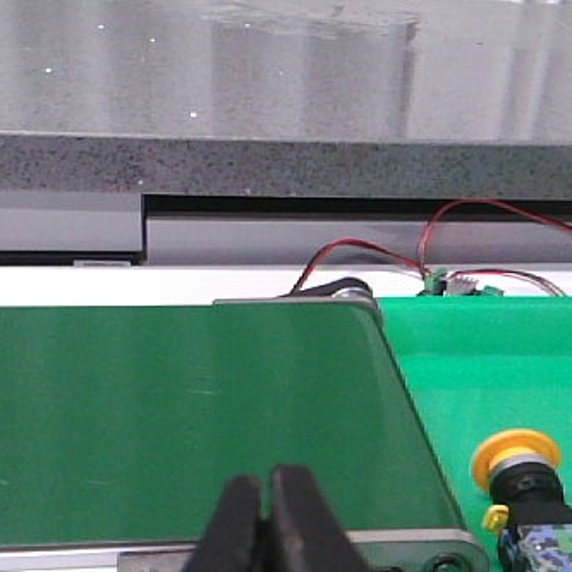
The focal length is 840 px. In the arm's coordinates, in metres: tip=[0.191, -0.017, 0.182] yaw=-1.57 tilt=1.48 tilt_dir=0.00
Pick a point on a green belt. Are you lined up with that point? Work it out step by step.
Green belt: at (45, 419)
Spot straight below the gripper: below the image
Error right in the image ≈ -0.084 m
Error up in the image ≈ 0.170 m
Image right, in the arm's axes = (cos(yaw), sin(yaw)) = (cos(-1.57), sin(-1.57)) = (0.001, -1.000)
Image up, in the arm's axes = (-sin(yaw), cos(yaw)) = (1.000, 0.001)
Move = error right × image right + error up × image up = -0.084 × (0.001, -1.000) + 0.170 × (1.000, 0.001) = (0.170, 0.084) m
New position = tip + move = (0.191, -0.017) + (0.170, 0.084) = (0.361, 0.067) m
Length of the move = √(0.170² + 0.084²) = 0.190 m
Lined up (within 0.02 m)? 0.190 ≥ 0.02, so no
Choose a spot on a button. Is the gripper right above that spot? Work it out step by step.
Button: at (541, 529)
Spot straight below the gripper: below the image
Error right in the image ≈ 0.101 m
Error up in the image ≈ 0.162 m
Image right, in the arm's axes = (cos(yaw), sin(yaw)) = (cos(-1.57), sin(-1.57)) = (0.001, -1.000)
Image up, in the arm's axes = (-sin(yaw), cos(yaw)) = (1.000, 0.001)
Move = error right × image right + error up × image up = 0.101 × (0.001, -1.000) + 0.162 × (1.000, 0.001) = (0.162, -0.101) m
New position = tip + move = (0.191, -0.017) + (0.162, -0.101) = (0.353, -0.118) m
Length of the move = √(0.162² + (-0.101)²) = 0.191 m
Lined up (within 0.02 m)? 0.191 ≥ 0.02, so no
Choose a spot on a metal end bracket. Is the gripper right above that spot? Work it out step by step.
Metal end bracket: at (404, 567)
Spot straight below the gripper: below the image
Error right in the image ≈ 0.040 m
Error up in the image ≈ 0.111 m
Image right, in the arm's axes = (cos(yaw), sin(yaw)) = (cos(-1.57), sin(-1.57)) = (0.001, -1.000)
Image up, in the arm's axes = (-sin(yaw), cos(yaw)) = (1.000, 0.001)
Move = error right × image right + error up × image up = 0.040 × (0.001, -1.000) + 0.111 × (1.000, 0.001) = (0.111, -0.040) m
New position = tip + move = (0.191, -0.017) + (0.111, -0.040) = (0.302, -0.057) m
Length of the move = √(0.111² + (-0.040)²) = 0.118 m
Lined up (within 0.02 m)? 0.118 ≥ 0.02, so no
